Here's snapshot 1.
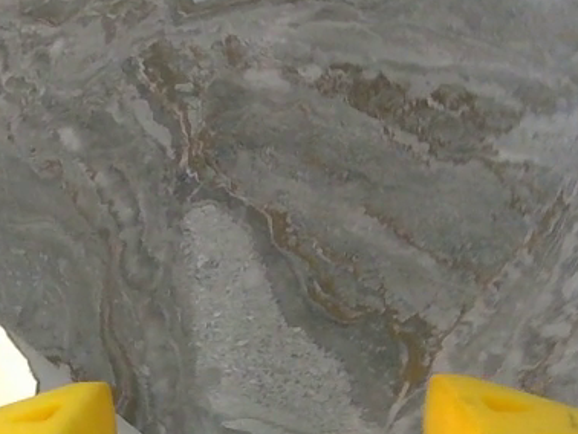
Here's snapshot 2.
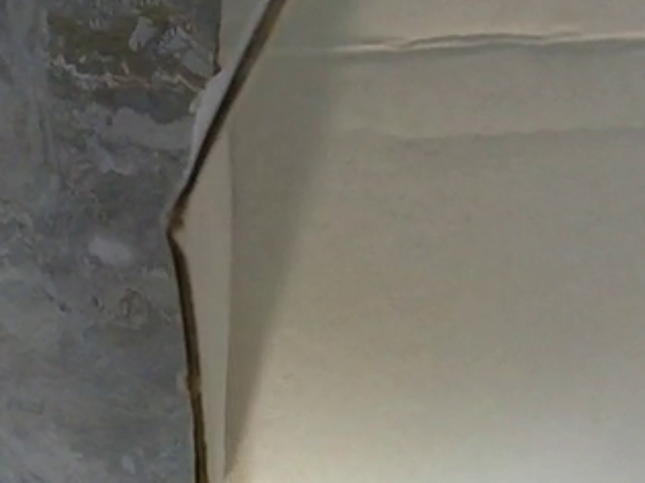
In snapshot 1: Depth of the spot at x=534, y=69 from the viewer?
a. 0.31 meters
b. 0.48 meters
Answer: a.
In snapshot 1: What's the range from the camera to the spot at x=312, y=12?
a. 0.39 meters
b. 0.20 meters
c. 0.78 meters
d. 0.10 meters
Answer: a.
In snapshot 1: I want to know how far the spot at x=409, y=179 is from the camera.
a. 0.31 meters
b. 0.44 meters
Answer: a.
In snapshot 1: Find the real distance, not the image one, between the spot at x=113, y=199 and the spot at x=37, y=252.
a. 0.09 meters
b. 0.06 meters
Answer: b.
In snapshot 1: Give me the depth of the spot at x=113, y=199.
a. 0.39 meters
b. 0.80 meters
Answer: a.
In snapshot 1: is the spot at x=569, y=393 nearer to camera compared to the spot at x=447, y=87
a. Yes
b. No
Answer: a.
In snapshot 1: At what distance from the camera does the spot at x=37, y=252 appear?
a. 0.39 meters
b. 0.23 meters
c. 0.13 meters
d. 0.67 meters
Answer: a.
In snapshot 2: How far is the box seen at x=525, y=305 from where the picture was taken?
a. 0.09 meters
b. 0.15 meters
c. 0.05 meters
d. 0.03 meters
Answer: b.
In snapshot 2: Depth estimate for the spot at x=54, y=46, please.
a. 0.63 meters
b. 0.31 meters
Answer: b.
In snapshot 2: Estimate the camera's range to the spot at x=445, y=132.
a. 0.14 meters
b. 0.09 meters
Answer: a.
